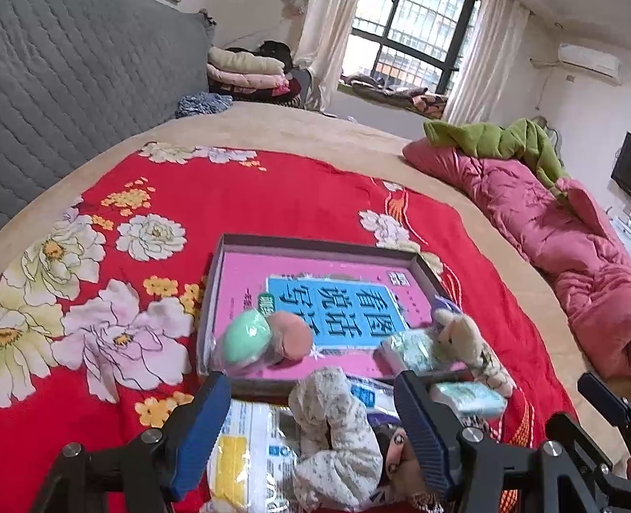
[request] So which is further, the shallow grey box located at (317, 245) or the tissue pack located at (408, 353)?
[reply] The farther one is the shallow grey box.
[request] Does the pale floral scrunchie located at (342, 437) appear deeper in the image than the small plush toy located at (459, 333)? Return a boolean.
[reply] False
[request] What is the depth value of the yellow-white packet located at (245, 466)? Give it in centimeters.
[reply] Approximately 17.0 centimeters.
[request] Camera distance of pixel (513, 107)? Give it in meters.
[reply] It's roughly 2.481 meters from the lens.
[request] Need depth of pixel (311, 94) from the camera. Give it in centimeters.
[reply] Depth: 243.6 centimeters.
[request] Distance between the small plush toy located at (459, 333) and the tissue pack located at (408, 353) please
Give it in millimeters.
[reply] Best guess: 57 millimeters.
